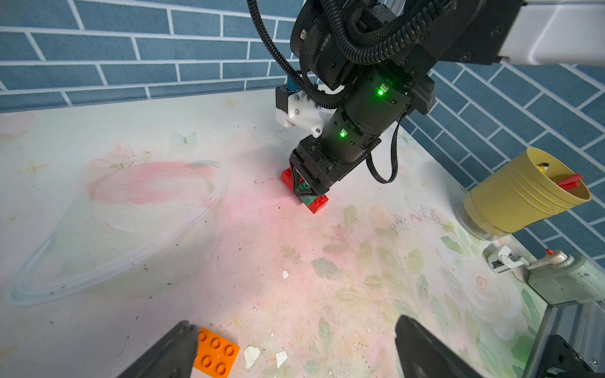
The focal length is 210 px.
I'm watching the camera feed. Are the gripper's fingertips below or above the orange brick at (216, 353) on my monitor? In the shot, the gripper's fingertips are above the orange brick at (216, 353).
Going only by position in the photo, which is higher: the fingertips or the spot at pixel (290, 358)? In the photo, the fingertips appear higher than the spot at pixel (290, 358).
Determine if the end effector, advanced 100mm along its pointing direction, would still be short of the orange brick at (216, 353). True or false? false
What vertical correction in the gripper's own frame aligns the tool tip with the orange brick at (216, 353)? Go 142mm down.
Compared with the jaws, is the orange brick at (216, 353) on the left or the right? Pretty sure it's left.
